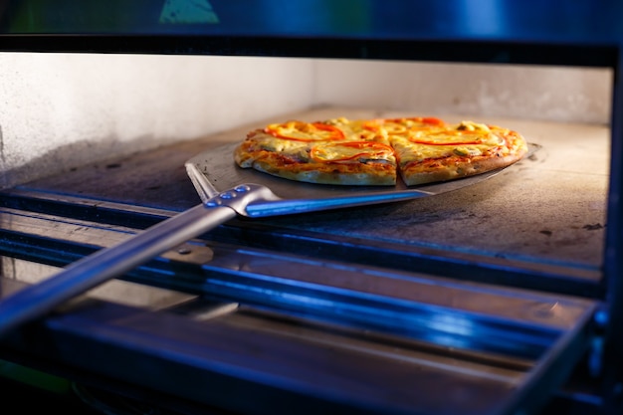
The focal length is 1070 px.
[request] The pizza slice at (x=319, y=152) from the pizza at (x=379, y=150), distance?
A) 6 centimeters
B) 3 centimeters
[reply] A) 6 centimeters
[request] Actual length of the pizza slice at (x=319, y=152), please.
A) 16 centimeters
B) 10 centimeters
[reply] A) 16 centimeters
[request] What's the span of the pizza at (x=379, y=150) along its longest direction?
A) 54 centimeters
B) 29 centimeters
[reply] B) 29 centimeters
